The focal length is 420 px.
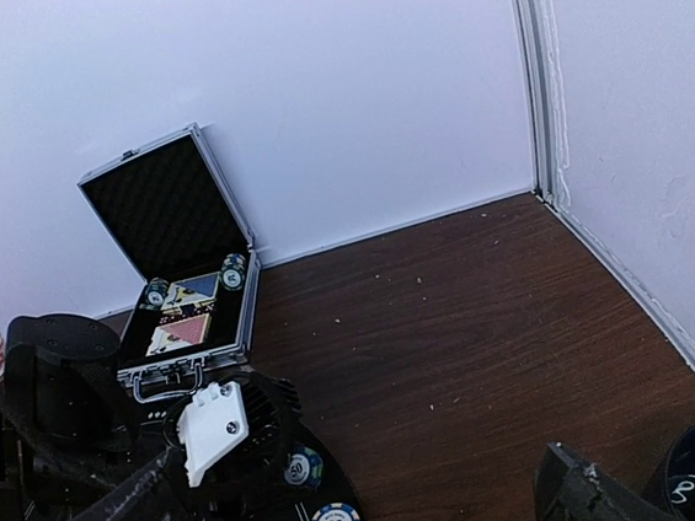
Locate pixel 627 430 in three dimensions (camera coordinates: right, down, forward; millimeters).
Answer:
(234, 144, 275)

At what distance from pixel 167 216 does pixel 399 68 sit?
39.4 cm

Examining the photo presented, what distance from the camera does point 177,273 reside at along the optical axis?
63.7 cm

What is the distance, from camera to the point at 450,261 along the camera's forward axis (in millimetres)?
527

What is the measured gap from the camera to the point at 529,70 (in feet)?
1.72

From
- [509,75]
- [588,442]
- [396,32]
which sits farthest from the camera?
[509,75]

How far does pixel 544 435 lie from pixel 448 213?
0.40 meters

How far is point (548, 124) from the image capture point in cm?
55.8

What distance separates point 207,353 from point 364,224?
0.31m

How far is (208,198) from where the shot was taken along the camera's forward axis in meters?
0.57

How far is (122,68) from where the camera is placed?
480mm

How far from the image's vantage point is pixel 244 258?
2.016ft

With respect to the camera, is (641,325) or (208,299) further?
(208,299)

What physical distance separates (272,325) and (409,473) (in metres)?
0.28

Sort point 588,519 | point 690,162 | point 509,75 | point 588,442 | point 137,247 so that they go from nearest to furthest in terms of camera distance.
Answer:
1. point 588,519
2. point 588,442
3. point 690,162
4. point 509,75
5. point 137,247

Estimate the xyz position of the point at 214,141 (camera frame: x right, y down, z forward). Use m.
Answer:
(-0.189, -0.167, 0.556)

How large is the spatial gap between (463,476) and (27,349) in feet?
1.04

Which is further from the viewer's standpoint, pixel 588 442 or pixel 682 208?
pixel 682 208

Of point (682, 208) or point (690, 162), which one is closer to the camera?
point (690, 162)

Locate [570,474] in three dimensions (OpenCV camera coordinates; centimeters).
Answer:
(4.9, 4.8, 7.5)

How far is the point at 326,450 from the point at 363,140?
1.347 ft

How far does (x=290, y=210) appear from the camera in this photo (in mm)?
624

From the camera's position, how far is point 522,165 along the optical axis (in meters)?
0.61
